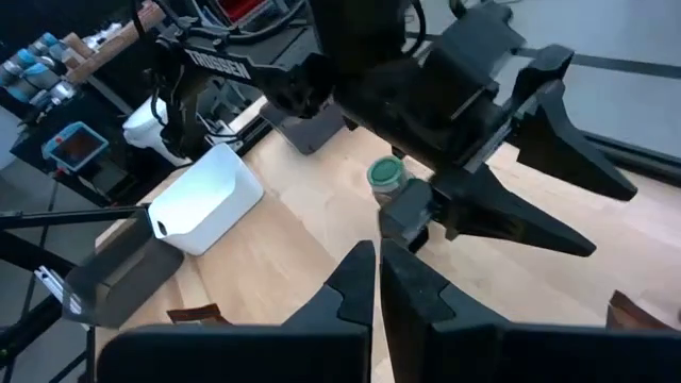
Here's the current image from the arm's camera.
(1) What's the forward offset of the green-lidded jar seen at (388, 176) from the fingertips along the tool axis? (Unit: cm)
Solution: 26.5
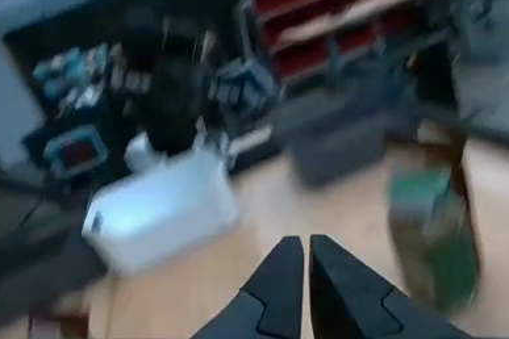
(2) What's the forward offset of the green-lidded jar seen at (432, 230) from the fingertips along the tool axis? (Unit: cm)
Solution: 14.5
